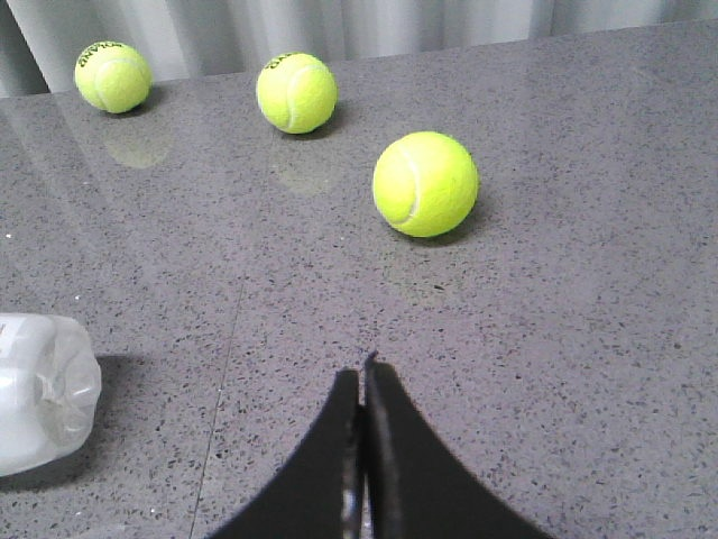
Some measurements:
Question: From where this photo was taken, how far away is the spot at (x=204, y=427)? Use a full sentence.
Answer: The spot at (x=204, y=427) lies at roughly 27 centimeters from the camera.

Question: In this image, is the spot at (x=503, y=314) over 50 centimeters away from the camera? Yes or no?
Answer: No.

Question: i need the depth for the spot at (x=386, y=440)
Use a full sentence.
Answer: From the viewpoint of this photo, the spot at (x=386, y=440) is 8 centimeters away.

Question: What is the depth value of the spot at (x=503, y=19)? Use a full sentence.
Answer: The range from the camera to the spot at (x=503, y=19) is 61 centimeters.

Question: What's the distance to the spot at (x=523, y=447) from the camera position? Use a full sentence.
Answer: From the lens, the spot at (x=523, y=447) is about 25 centimeters away.

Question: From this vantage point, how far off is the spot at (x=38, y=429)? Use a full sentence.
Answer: The camera's distance to the spot at (x=38, y=429) comes out to 23 centimeters.

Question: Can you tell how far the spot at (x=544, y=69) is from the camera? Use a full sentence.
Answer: In camera coordinates, the spot at (x=544, y=69) has a depth of 55 centimeters.

